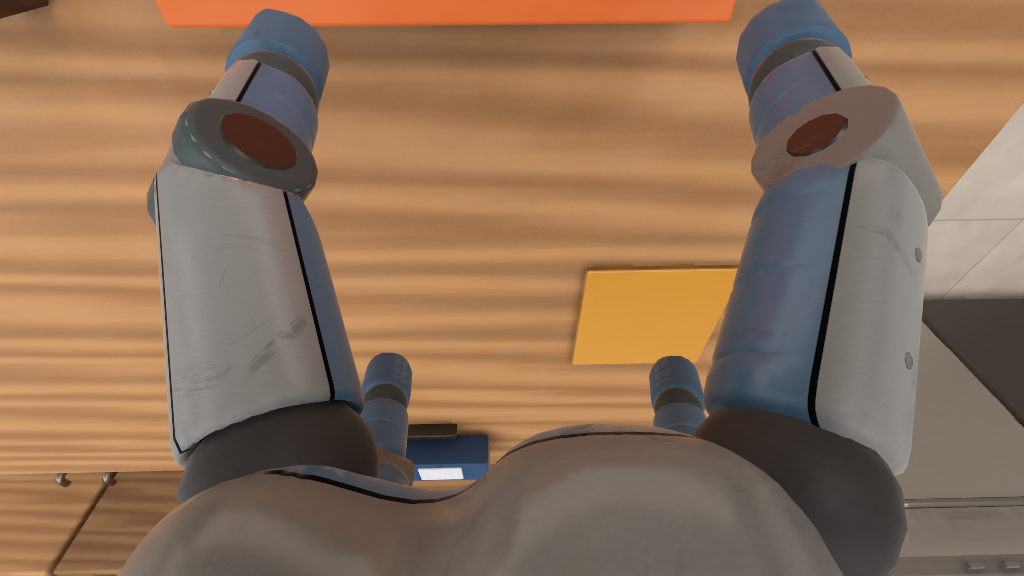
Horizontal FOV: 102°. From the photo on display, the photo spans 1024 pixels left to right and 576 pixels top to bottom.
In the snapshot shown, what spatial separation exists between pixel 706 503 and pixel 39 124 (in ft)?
1.180

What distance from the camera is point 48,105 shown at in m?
0.225

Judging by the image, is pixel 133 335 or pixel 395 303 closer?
pixel 395 303

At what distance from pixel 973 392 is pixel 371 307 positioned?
5.773 ft

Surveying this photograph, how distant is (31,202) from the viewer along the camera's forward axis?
26.6 centimetres

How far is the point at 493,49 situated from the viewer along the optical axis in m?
0.210

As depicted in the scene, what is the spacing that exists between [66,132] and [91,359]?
9.94 inches

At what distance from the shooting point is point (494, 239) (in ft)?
0.965

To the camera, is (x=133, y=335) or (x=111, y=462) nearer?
(x=133, y=335)

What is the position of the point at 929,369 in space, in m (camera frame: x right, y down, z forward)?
(1.300, 0.254, 1.291)

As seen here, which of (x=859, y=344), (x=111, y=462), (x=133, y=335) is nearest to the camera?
(x=859, y=344)

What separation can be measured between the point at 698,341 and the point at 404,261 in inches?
10.38

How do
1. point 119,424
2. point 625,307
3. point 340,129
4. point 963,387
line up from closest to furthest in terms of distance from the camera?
point 340,129
point 625,307
point 119,424
point 963,387

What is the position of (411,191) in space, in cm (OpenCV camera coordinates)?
(-6.4, -6.2, 26.6)

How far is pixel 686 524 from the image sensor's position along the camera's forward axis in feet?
0.094

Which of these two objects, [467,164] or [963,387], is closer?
[467,164]

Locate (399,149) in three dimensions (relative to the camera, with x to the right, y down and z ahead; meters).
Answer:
(-0.067, -0.082, 0.246)

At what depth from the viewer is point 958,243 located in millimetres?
1346

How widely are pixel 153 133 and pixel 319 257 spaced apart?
0.255 meters

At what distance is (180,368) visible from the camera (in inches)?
2.02

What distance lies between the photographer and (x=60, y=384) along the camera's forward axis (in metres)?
0.410

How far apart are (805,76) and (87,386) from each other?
60.0 centimetres

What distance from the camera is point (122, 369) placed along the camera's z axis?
394mm
